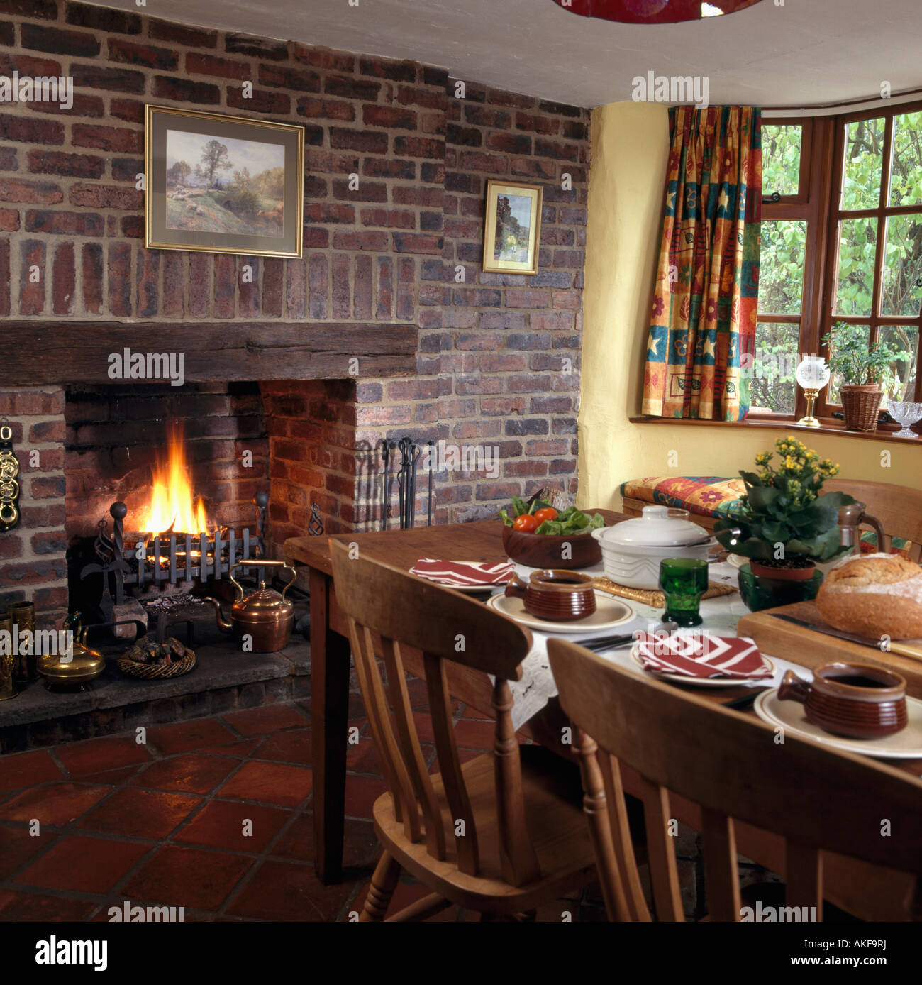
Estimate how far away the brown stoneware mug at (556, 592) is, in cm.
154.1
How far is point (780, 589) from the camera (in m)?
1.610
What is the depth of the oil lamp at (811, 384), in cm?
431.2
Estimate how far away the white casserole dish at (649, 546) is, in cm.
175.5
